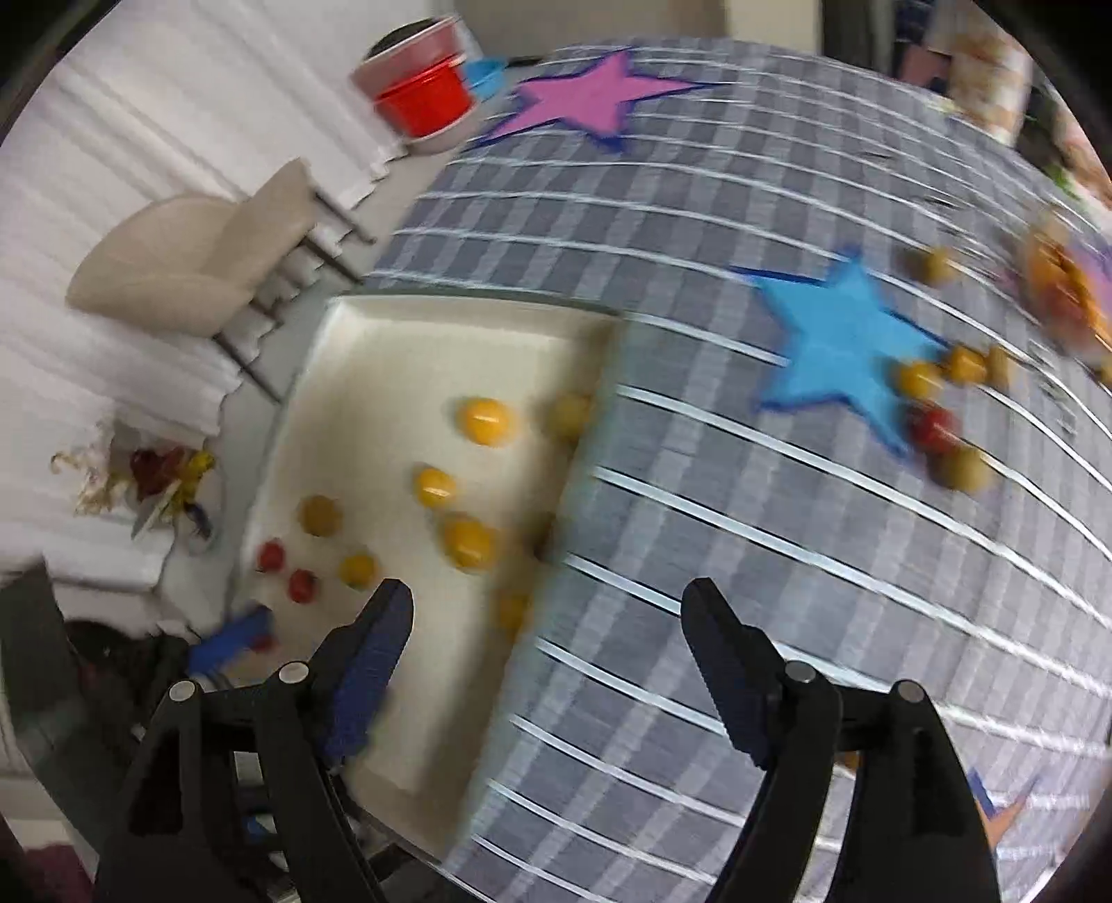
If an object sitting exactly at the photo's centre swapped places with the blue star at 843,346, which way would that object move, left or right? right
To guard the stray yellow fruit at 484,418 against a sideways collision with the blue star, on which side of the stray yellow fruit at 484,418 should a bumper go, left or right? right
